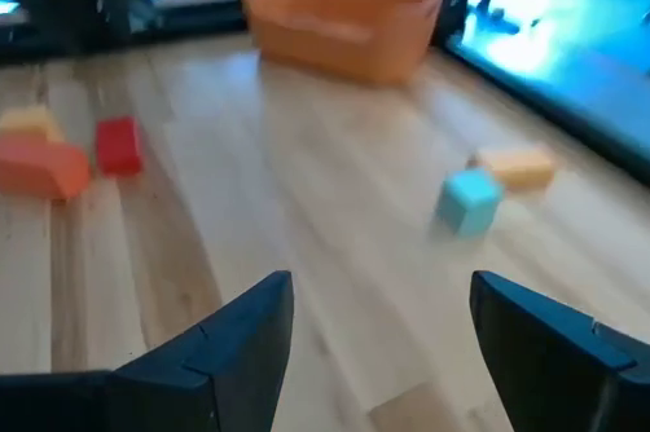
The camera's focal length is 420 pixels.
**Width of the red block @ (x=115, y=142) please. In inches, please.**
1.2 inches

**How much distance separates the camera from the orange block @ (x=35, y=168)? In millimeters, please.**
278 millimeters

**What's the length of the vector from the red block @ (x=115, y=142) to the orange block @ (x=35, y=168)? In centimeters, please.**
6.0 centimeters

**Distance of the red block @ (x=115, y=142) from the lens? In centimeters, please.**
32.4 centimeters

